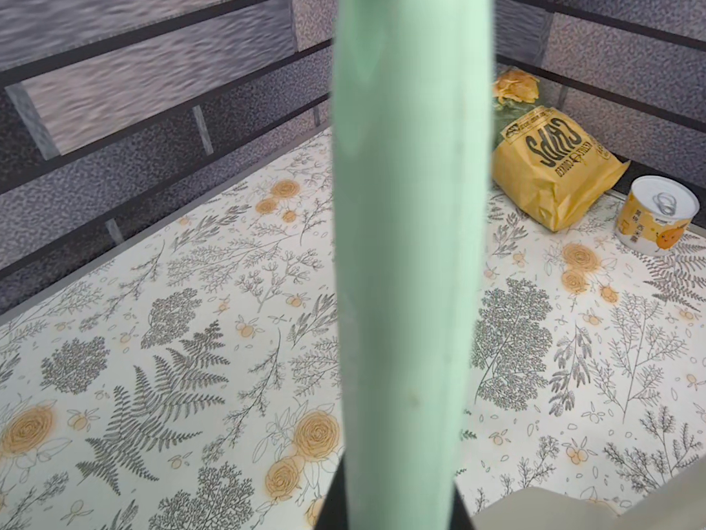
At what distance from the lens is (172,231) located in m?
0.573

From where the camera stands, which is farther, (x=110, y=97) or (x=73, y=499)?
(x=110, y=97)

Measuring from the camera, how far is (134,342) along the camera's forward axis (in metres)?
0.472

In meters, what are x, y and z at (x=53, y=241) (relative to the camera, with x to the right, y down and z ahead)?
(-0.344, -0.029, 0.532)

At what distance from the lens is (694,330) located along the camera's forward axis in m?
0.451

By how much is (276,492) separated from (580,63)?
640mm

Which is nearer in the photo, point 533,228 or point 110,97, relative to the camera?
point 110,97

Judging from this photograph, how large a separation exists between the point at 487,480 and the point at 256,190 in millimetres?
441

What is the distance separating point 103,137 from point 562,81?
639 millimetres

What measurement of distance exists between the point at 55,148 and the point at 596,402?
60.5cm

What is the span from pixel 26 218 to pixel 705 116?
2.735 ft

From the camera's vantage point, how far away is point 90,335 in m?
0.480

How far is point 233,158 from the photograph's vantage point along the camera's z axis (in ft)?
2.186

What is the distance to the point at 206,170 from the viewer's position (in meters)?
0.641

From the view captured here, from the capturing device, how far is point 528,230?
55.6 centimetres

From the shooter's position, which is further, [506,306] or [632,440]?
[506,306]

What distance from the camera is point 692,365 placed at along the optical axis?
0.427 m

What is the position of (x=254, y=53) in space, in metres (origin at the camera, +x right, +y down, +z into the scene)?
(-0.138, -0.283, 0.607)

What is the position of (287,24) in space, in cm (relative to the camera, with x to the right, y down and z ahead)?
(-9.5, -33.6, 62.4)

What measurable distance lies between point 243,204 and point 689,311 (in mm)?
557

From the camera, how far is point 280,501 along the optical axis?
0.373 metres

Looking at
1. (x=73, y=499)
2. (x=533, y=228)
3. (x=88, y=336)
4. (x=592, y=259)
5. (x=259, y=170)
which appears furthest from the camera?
(x=259, y=170)

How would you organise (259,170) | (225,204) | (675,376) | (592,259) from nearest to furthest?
(675,376) → (592,259) → (225,204) → (259,170)
